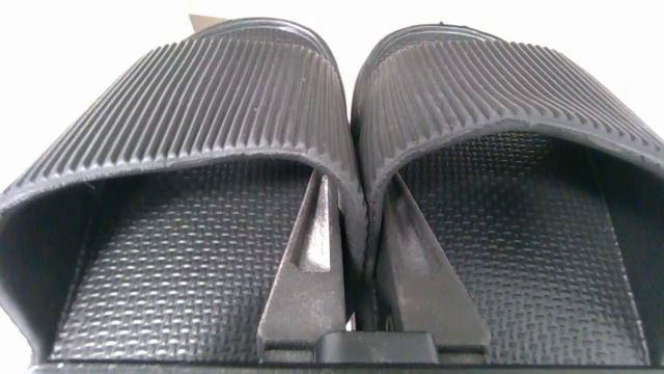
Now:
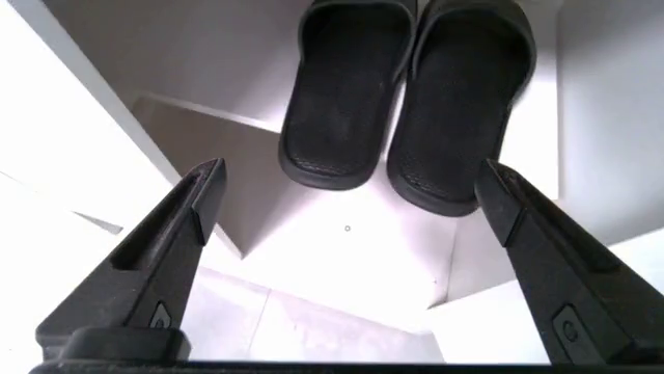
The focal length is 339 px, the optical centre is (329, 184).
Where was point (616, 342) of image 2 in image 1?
on the gripper
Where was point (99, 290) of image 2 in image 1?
on the gripper
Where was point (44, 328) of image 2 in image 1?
on the gripper
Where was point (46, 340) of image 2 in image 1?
on the gripper
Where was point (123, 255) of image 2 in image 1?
on the gripper
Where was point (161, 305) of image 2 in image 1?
on the gripper
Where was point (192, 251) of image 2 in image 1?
on the gripper
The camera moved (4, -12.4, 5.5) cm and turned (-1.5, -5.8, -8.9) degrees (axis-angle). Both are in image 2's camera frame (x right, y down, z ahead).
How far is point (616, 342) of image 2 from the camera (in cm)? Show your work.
Same point in image 1: it moves with the camera, so can't triangulate
Estimated depth ≈ 6.7 cm
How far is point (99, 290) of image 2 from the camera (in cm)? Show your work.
Same point in image 1: it moves with the camera, so can't triangulate
Estimated depth ≈ 7.3 cm
